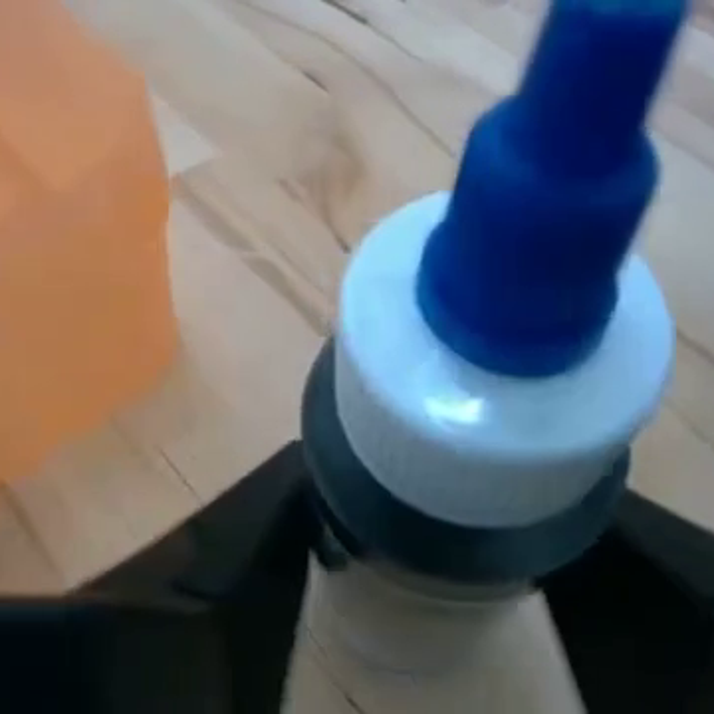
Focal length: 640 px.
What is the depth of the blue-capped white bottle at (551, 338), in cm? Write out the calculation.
True size ≈ 3.3 cm
Edge pixels: (350, 268), (664, 378)
Size in the image = √((664 − 350)² + (378 − 268)²) = 333 px
Distance = focal length × true size ÷ size in the image = 640 × 3.3 ÷ 333 = 6.3 cm
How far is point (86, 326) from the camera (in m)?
0.16
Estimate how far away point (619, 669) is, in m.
0.07
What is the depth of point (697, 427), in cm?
15.2
